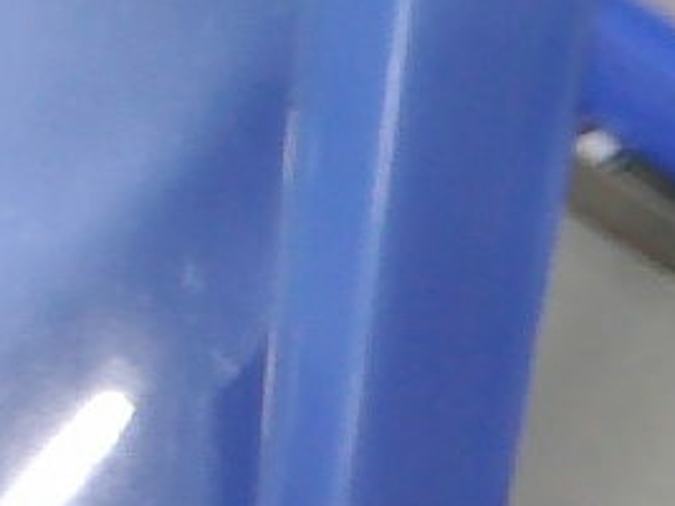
<question>Which of the spot at (395, 130) and the spot at (16, 428) is at the greater distance from the camera?</question>
<answer>The farther one is the spot at (16, 428).</answer>
<question>What's farther from the viewpoint: the spot at (188, 54) or the spot at (297, 223)?</question>
<answer>That's the spot at (188, 54).</answer>
<question>What's the distance to the spot at (405, 11) from the camera position? I need it in m. Roughly is fine.</question>
<answer>Approximately 0.09 metres.</answer>
<question>Which is the more faraway one, the spot at (542, 254) or the spot at (175, 317)?</question>
<answer>The spot at (175, 317).</answer>
<question>Kindly provide the distance between the spot at (175, 317) and the spot at (188, 54). I need it in m. Roughly is fine.</question>
<answer>About 0.05 metres apart.</answer>
